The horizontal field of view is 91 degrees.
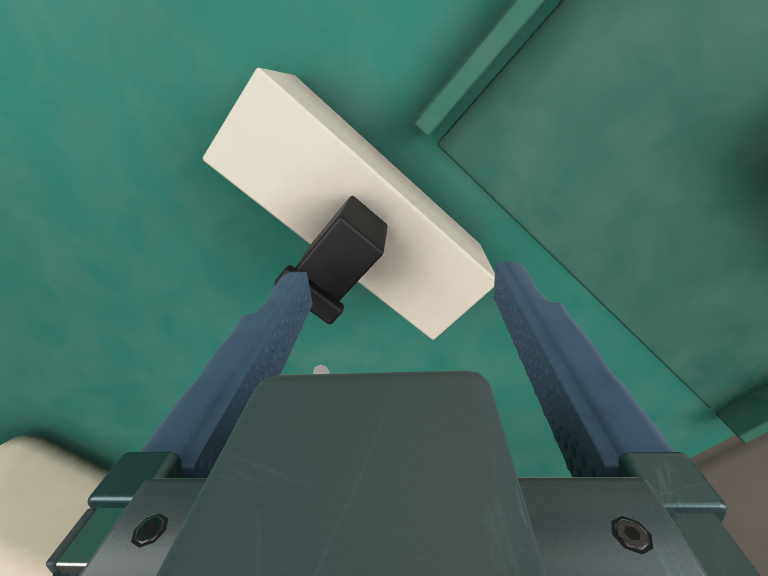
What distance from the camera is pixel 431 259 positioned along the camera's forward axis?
0.232m

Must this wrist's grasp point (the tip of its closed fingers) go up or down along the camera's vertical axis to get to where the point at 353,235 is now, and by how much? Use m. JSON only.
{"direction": "up", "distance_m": 0.023}

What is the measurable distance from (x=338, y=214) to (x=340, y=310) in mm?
48

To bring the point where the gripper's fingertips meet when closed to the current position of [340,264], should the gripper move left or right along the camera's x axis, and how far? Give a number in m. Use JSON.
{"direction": "left", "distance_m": 0.029}

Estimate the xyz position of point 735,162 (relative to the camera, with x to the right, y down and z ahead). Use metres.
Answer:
(0.243, -0.087, 0.263)

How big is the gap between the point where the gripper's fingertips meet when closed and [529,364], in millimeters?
69

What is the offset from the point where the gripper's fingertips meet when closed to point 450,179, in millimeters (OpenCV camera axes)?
(42, -78, 112)

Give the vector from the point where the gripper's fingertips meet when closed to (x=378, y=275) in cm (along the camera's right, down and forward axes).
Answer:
(-1.1, -0.6, 7.1)

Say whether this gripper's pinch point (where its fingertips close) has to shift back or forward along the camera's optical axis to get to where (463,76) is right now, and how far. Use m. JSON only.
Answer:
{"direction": "forward", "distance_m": 0.056}

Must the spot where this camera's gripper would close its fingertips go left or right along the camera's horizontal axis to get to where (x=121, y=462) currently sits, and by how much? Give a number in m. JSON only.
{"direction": "left", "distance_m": 0.060}

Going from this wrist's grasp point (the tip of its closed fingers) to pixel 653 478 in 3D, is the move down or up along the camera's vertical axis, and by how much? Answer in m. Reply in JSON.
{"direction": "down", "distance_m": 0.035}

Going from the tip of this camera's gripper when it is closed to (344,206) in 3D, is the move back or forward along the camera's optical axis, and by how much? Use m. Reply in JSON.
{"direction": "forward", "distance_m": 0.026}

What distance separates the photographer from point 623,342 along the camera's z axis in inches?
13.15

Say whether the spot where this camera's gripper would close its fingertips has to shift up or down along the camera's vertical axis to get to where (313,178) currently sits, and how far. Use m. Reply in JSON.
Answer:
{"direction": "up", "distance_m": 0.060}

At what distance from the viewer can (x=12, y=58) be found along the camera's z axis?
0.856 ft

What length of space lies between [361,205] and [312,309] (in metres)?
0.065

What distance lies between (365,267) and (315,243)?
0.089 ft

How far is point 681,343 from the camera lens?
32.9 cm

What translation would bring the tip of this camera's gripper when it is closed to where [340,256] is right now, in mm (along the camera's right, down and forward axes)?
(-28, -14, 17)

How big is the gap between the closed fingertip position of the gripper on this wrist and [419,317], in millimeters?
87
